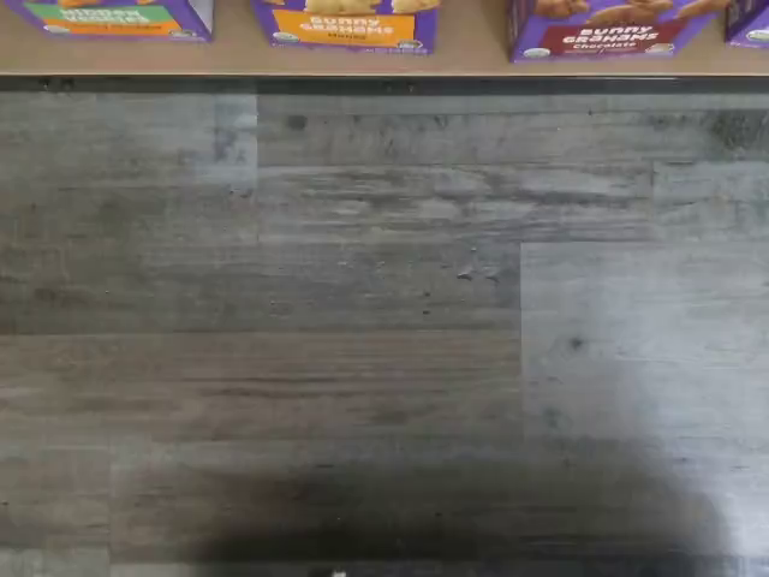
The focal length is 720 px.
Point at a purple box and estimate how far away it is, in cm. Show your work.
Location: (399, 27)
Edges: (262, 27), (436, 27)
Size in pixels = 436 - 262 = 174 px
Physical size: about 13.6 cm
Depth = focal length * physical size / size in pixels = 720 * 13.6 / 174 = 56.3 cm
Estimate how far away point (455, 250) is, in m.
0.69
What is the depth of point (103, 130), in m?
0.69
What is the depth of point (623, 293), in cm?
68.4
